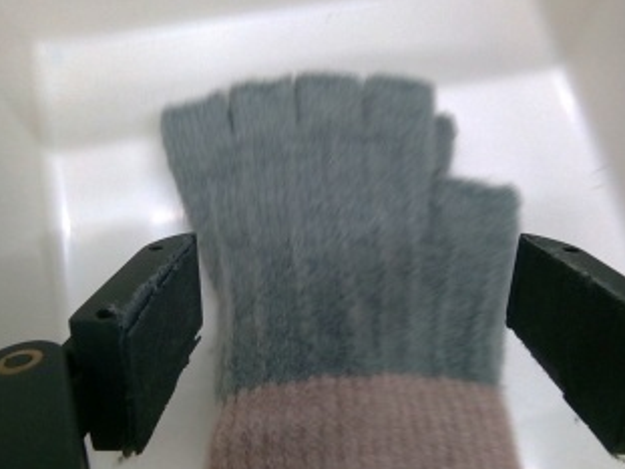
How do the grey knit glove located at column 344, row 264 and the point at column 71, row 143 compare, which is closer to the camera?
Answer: grey knit glove located at column 344, row 264
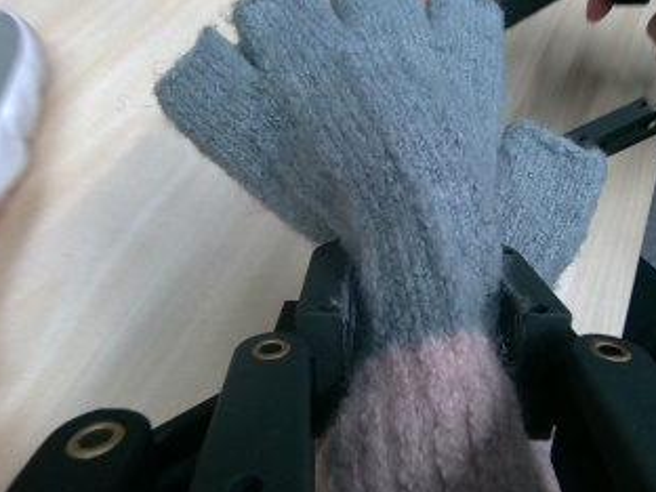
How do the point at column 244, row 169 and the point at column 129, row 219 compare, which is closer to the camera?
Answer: point at column 244, row 169
